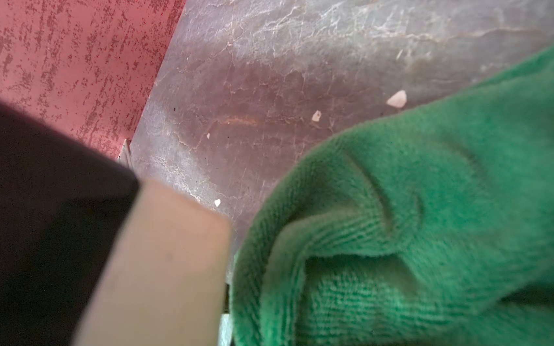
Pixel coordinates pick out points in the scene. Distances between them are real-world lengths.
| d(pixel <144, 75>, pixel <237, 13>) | 386 millimeters |
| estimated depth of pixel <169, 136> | 343 millimeters |
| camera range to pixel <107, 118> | 544 millimeters |
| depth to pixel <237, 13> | 273 millimeters |
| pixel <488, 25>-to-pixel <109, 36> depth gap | 385 millimeters |
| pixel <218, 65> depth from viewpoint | 277 millimeters |
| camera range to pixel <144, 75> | 538 millimeters |
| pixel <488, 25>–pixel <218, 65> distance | 256 millimeters |
